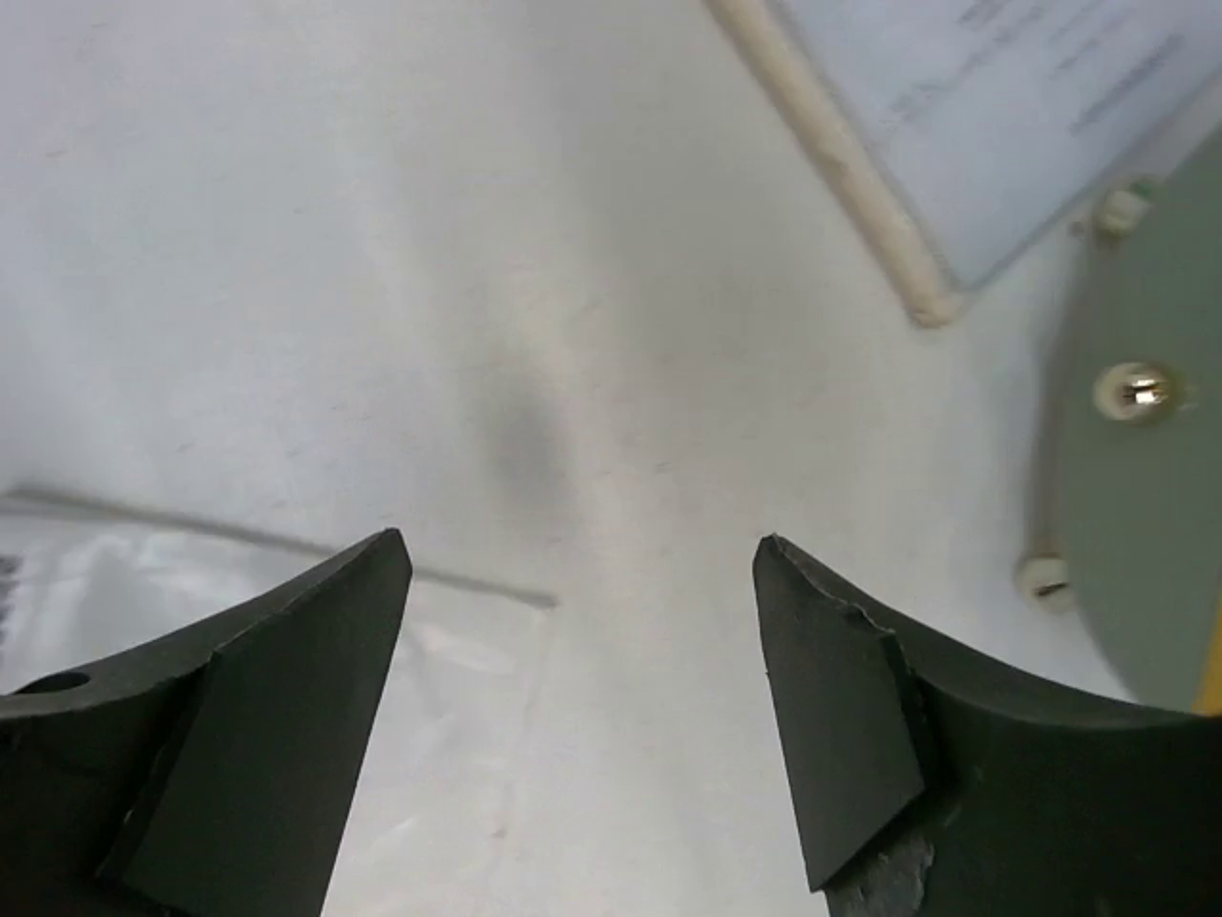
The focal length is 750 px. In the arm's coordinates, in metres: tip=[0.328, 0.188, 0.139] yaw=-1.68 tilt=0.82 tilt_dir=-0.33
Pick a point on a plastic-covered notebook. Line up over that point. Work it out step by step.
Plastic-covered notebook: at (957, 119)
Where the gripper would land: (513, 482)
Error right in the image ≈ 0.165 m
Error up in the image ≈ 0.137 m
Image right, in the arm's axes = (cos(yaw), sin(yaw)) = (cos(-1.68), sin(-1.68)) = (-0.109, -0.994)
Image up, in the arm's axes = (-sin(yaw), cos(yaw)) = (0.994, -0.109)
Move = error right × image right + error up × image up = 0.165 × (-0.109, -0.994) + 0.137 × (0.994, -0.109) = (0.118, -0.179) m
Goal = tip + move = (0.328, 0.188) + (0.118, -0.179) = (0.446, 0.009) m
Distance to move = √(0.118² + (-0.179)²) = 0.214 m
Lined up before moving (within 0.02 m)? 0.214 ≥ 0.02, so no
